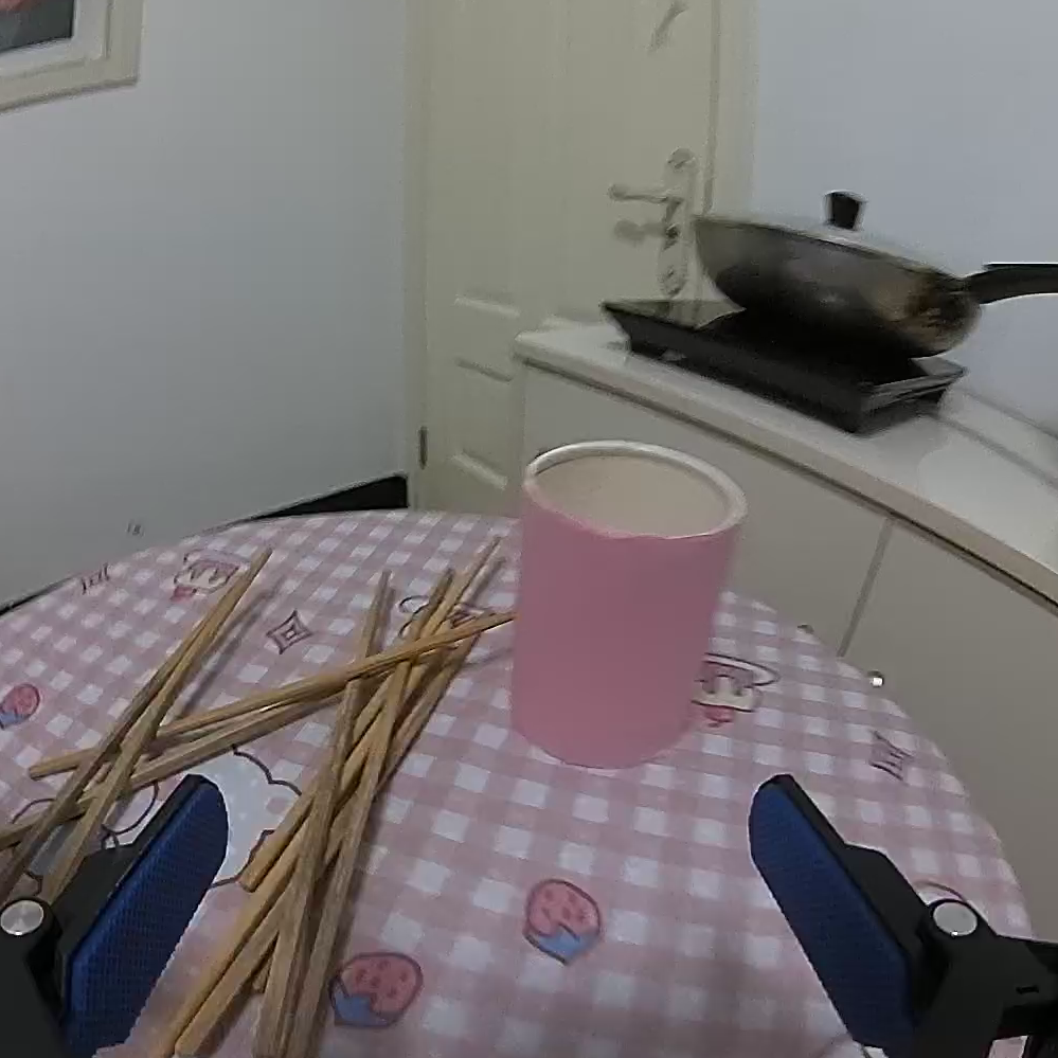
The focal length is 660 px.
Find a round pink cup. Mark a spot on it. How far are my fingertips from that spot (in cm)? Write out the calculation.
Where the fingertips would meet: at (489, 780), depth: about 12.9 cm
Round pink cup: at (608, 552), depth: about 20.2 cm
Forward = object depth - fingertip depth = 20.2 - 12.9 = 7.3 cm
Right of the fingertips: about 3.8 cm
Down from the fingertips: about -5.1 cm
Total distance = sqrt(forward^2 + right^2 + down^2) = sqrt(7.3^2 + 3.8^2 + (-5.1)^2) = 9.7 cm
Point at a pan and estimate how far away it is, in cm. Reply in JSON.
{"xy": [832, 279], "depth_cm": 43.7}
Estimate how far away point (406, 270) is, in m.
1.568
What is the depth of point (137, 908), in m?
0.075
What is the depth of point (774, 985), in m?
0.175
